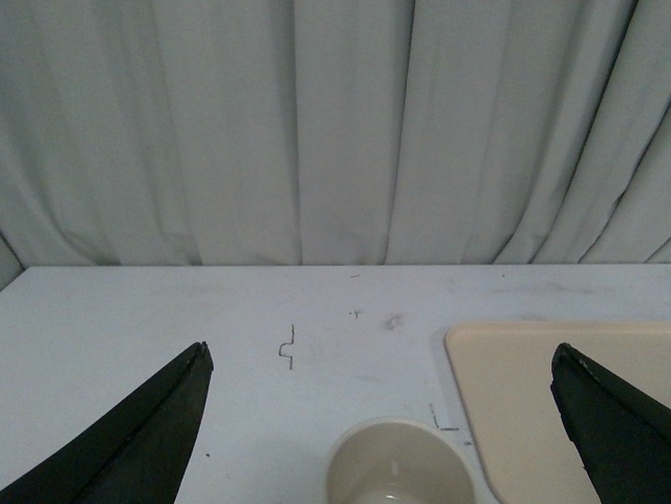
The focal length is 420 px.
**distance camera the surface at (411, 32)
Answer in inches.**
16.7 in

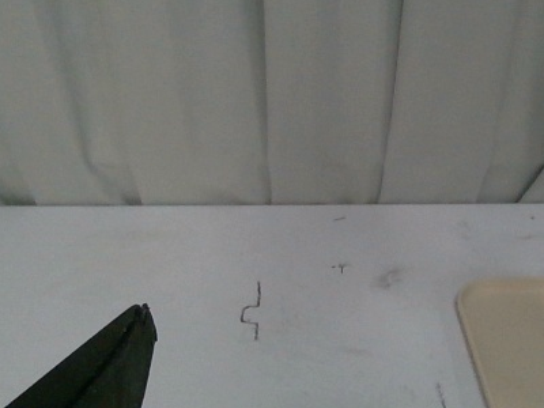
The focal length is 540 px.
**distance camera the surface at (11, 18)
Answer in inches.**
19.2 in

